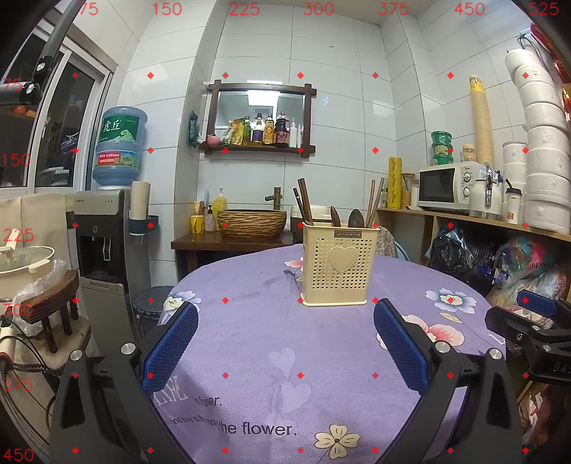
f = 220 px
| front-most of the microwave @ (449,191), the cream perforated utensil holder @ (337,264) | The cream perforated utensil holder. |
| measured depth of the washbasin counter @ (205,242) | 39 inches. |
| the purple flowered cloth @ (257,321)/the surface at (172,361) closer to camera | The surface at (172,361). |
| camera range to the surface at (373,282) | 21 inches. |
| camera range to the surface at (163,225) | 39 inches. |
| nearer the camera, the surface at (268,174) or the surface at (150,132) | The surface at (150,132). |
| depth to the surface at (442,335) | 11 inches. |
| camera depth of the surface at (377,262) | 28 inches. |
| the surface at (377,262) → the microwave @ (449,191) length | 26 inches. |
